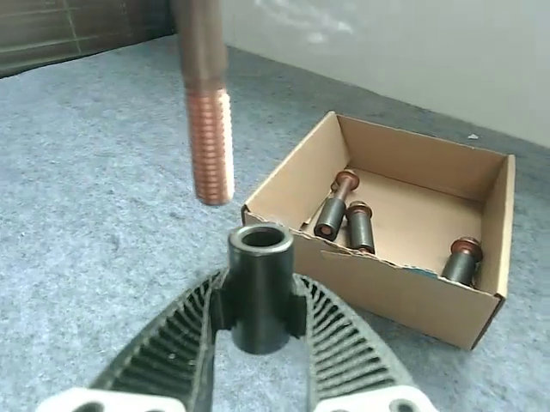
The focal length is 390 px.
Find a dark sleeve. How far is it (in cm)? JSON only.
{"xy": [259, 287], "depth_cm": 10.1}
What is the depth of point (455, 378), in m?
0.211
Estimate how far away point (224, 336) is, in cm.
23.1
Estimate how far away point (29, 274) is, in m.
0.265
